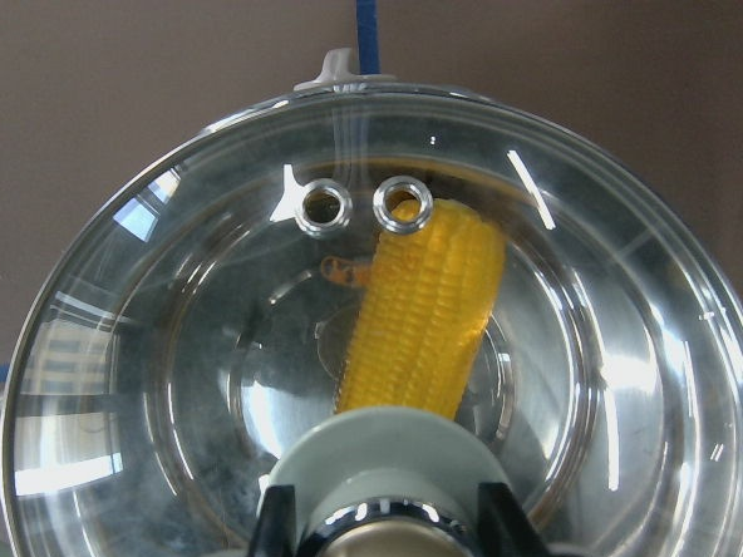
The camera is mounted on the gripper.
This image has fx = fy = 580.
finger-to-lid gap ... 129 mm
end effector lateral offset to the corn ... right 21 mm
the corn approach depth from the fingertips ... 59 mm
